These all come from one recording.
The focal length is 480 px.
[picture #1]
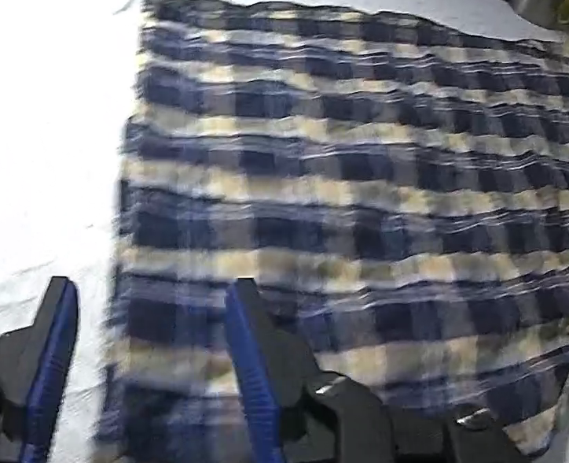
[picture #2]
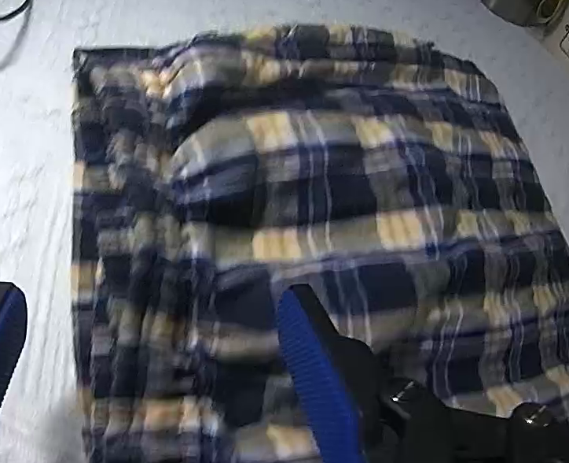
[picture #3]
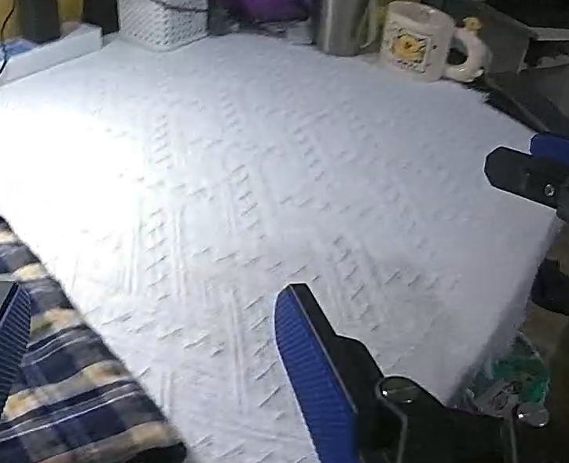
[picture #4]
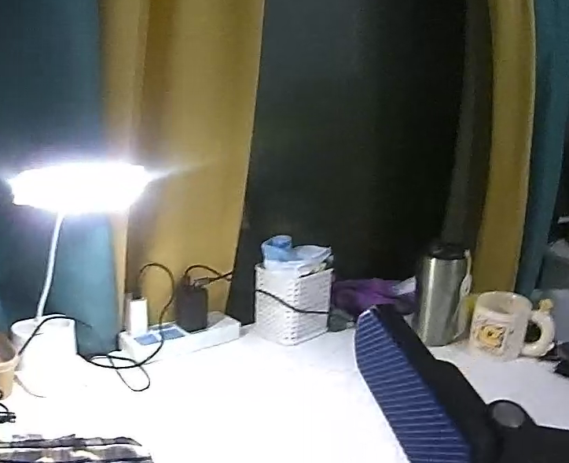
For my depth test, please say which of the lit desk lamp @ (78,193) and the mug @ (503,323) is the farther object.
The mug is more distant.
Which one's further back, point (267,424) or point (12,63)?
Point (267,424) is deeper.
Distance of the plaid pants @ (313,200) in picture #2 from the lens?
The depth is 16.8 cm.
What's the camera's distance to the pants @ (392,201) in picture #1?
I'd estimate 23.4 cm.
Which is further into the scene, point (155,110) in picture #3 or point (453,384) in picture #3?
Farther: point (155,110) in picture #3
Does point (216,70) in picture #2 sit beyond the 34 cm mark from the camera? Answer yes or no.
No
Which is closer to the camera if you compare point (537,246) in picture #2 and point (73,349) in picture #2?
Point (73,349) in picture #2 is nearer the lens.
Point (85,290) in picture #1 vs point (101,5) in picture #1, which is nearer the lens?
That's point (85,290) in picture #1.
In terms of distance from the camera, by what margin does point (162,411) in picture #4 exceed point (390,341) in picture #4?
Around 45.3 cm, I think.
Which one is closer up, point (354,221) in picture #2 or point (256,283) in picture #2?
Point (256,283) in picture #2, by the look of it.
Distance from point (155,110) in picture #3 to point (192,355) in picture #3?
Approximately 28.7 cm.
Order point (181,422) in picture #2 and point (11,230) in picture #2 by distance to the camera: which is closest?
Point (181,422) in picture #2 is nearer.
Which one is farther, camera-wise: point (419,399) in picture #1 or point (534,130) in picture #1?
That's point (534,130) in picture #1.
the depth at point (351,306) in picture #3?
I'd say 33.0 cm.
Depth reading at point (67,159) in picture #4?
50.6 cm.
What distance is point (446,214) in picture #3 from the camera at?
Looks like 42.2 cm.
